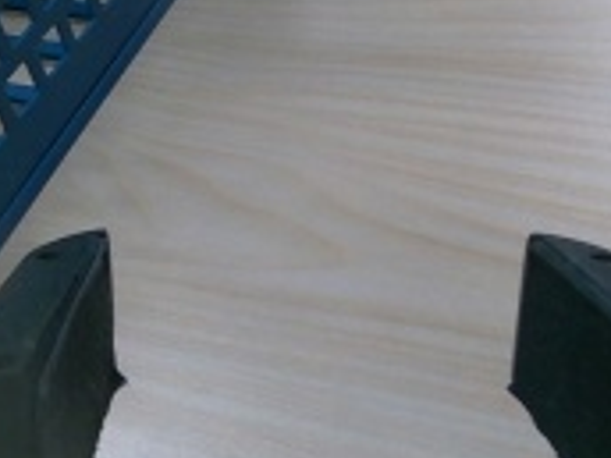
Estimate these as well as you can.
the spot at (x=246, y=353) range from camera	18.9 centimetres.
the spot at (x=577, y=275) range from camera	9.1 centimetres.
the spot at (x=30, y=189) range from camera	22.8 centimetres.
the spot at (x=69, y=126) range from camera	24.1 centimetres.
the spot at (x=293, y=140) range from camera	23.5 centimetres.
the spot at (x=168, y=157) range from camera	23.5 centimetres.
